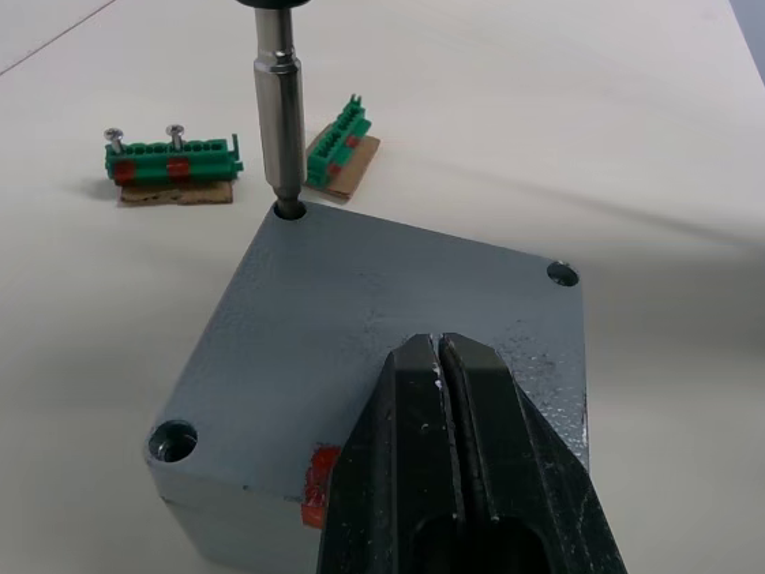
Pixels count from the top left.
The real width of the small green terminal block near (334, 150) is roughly 12 mm.
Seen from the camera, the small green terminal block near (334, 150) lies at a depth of 200 mm.
